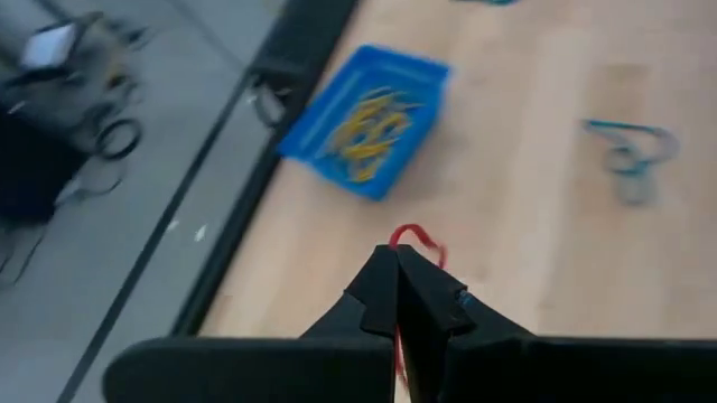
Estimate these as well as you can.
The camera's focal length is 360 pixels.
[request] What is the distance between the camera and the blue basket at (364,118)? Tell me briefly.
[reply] The camera is 406 mm from the blue basket at (364,118).
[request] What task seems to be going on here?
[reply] Handling a red cord-like item, perhaps sorting.
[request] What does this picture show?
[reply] It shows a blurry view of a black gripper with a red cord-like item at its tips, above a wooden table that has a blue container of yellow pieces on it.
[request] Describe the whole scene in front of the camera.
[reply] A black gripper is over a light wooden table, with a red cord-like item at its tips. On the table are a blue container holding yellow items and some teal, string-like items to the right. To the left, past the table's dark edge, is a grey floor with cables and dark equipment.
